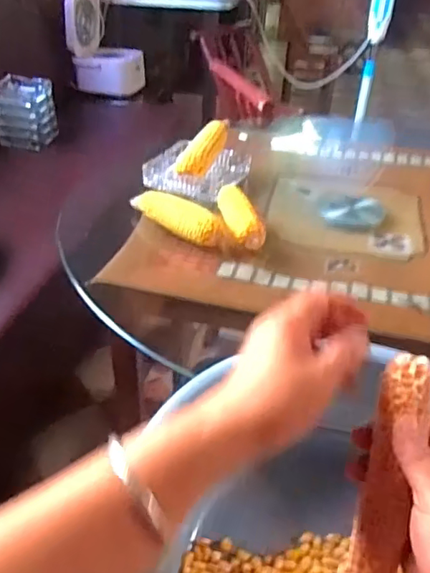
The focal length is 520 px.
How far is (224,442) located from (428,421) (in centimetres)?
13.5

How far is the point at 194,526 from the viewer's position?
0.456 m

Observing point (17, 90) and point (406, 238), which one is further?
point (17, 90)

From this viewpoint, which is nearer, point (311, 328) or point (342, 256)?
point (311, 328)

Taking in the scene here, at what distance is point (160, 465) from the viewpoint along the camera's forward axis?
282mm

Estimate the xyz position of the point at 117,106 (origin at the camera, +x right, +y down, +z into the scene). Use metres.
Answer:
(-0.385, -0.707, 2.038)

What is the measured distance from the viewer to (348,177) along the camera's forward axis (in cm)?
100.2

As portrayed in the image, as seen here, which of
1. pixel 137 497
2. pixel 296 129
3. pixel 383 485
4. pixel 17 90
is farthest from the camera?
pixel 296 129

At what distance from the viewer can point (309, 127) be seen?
7.481 ft

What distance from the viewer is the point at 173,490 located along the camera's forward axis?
288 millimetres

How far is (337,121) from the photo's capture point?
2.457m

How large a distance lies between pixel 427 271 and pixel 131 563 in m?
0.608

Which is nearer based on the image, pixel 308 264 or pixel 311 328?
pixel 311 328

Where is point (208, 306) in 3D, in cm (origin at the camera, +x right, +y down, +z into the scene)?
(-0.9, 2.7, 67.8)

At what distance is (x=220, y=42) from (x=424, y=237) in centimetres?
170.1

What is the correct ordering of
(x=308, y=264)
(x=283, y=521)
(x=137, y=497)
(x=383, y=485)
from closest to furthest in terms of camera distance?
(x=137, y=497), (x=383, y=485), (x=283, y=521), (x=308, y=264)

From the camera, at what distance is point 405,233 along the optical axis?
852 mm

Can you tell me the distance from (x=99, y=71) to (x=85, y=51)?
0.356 feet

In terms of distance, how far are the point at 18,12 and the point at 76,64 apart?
26.7 cm

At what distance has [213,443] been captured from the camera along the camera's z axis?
0.959 ft

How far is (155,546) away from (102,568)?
2.9cm

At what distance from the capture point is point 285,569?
44.2 cm

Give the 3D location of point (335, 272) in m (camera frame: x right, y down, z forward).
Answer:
(0.171, -0.020, 0.753)
